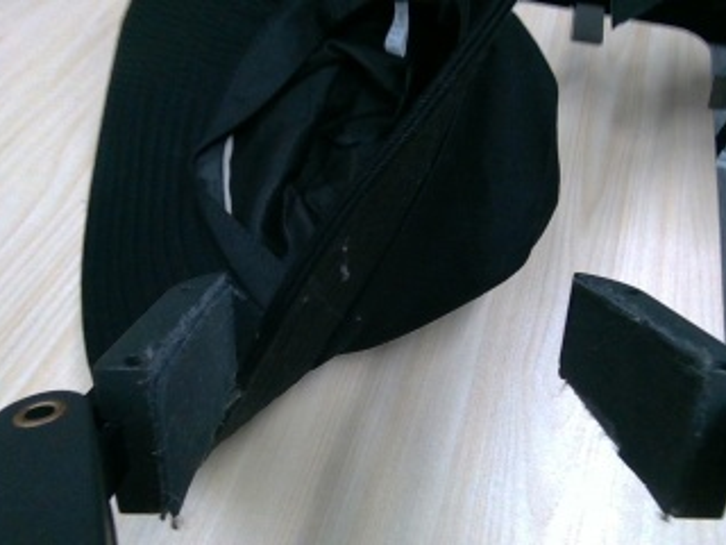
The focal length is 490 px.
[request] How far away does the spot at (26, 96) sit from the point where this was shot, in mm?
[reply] approximately 315 millimetres
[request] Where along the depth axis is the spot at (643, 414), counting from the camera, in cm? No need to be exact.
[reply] approximately 8 centimetres
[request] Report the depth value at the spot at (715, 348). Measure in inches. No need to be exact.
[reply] approximately 3 inches
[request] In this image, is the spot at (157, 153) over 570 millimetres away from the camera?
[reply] no
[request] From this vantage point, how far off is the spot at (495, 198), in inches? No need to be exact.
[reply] approximately 8 inches
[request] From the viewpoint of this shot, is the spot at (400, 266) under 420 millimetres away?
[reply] yes
